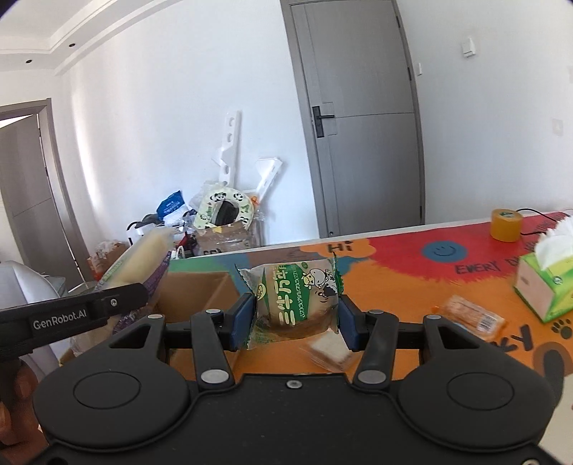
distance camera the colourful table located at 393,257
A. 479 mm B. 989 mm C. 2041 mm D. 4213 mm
A
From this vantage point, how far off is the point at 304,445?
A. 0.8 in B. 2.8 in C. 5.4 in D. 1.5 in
D
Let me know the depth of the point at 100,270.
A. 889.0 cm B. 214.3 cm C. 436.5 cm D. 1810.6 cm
B
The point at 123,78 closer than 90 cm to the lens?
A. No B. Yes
A
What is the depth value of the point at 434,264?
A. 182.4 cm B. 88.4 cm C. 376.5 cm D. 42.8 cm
D
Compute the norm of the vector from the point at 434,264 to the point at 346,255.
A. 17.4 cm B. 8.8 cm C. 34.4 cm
A
